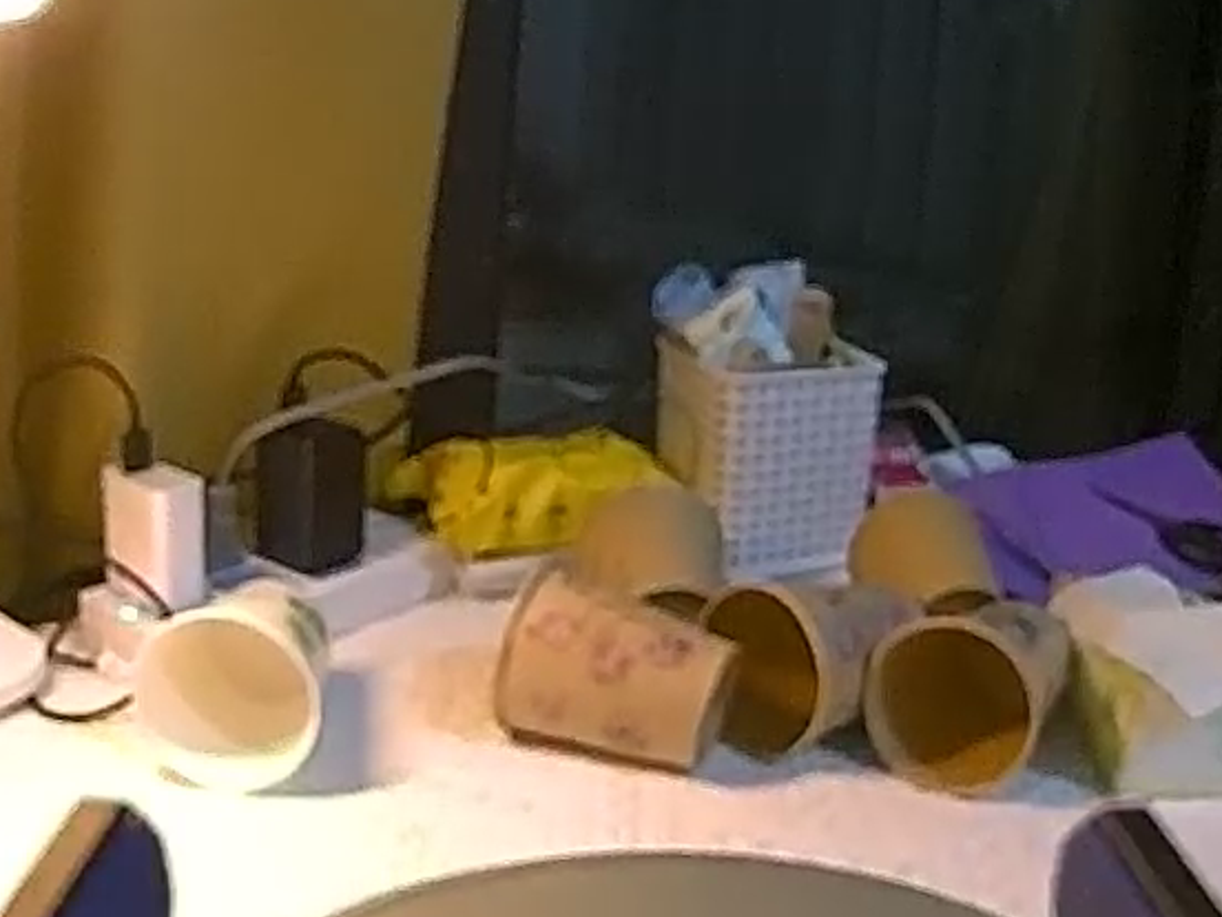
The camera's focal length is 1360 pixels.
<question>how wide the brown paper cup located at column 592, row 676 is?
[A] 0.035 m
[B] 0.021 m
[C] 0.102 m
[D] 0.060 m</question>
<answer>D</answer>
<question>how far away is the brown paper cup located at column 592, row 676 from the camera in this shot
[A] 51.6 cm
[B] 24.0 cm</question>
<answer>A</answer>
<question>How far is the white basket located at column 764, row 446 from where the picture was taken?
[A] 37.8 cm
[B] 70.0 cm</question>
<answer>B</answer>
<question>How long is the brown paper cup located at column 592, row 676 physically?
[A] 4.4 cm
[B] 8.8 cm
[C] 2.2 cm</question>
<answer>B</answer>
